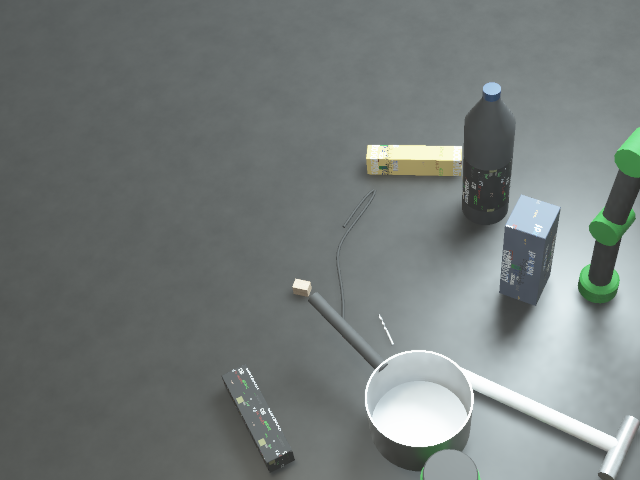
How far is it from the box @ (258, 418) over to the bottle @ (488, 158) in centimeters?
The box @ (258, 418) and the bottle @ (488, 158) sit about 60 centimeters from each other.
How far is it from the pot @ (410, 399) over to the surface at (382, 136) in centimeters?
The pot @ (410, 399) and the surface at (382, 136) sit about 61 centimeters from each other.
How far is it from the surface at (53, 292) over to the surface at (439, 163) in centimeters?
The surface at (53, 292) and the surface at (439, 163) sit about 78 centimeters from each other.
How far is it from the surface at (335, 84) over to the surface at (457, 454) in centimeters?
The surface at (335, 84) and the surface at (457, 454) sit about 96 centimeters from each other.
